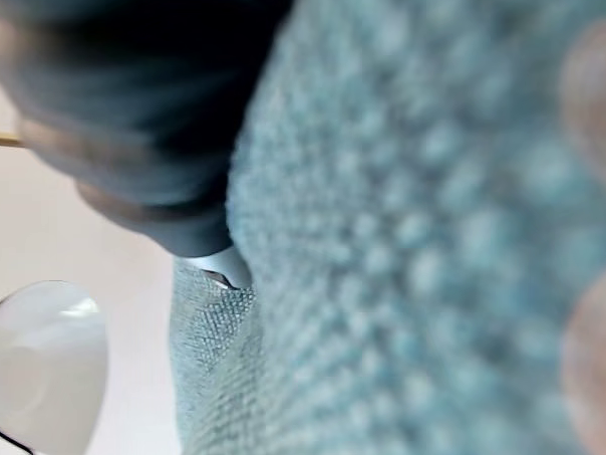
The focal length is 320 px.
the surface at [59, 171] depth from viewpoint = 8.3cm
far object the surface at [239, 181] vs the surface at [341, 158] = the surface at [239, 181]
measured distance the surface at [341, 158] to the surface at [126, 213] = 6.5cm
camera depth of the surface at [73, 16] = 4.0cm
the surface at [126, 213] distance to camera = 8.7cm
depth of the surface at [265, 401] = 7.0cm
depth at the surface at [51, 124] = 6.1cm
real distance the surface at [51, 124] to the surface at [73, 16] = 2.9cm
